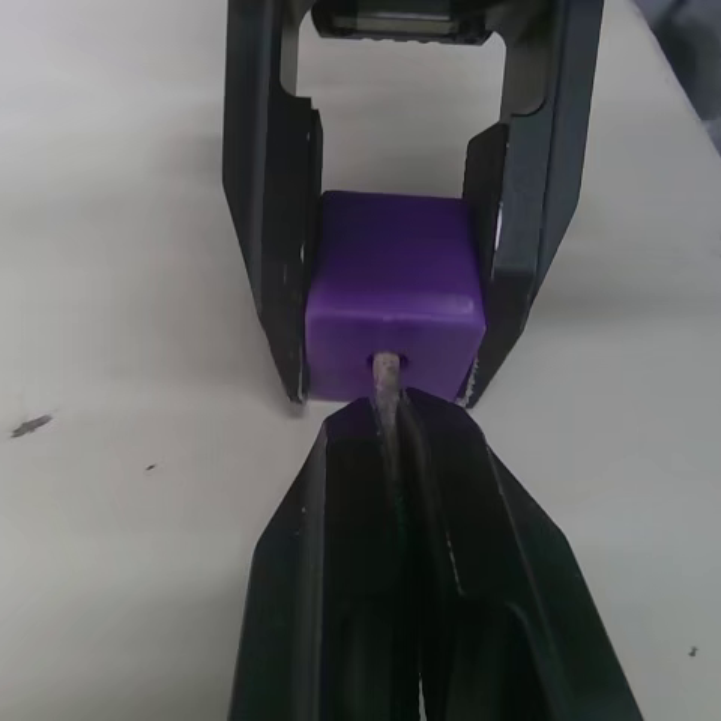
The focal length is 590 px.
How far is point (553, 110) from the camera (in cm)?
8.6
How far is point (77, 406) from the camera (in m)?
0.11
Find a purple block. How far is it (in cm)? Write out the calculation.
Location: (397, 289)
Endpoints: (308, 296), (479, 296)
Size in the image = 479 - 308 = 171 px
True size ≈ 2.7 cm
Distance from the camera = focal length · true size / size in the image = 590 · 2.7 / 171 = 9.3 cm
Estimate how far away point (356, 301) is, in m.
0.09
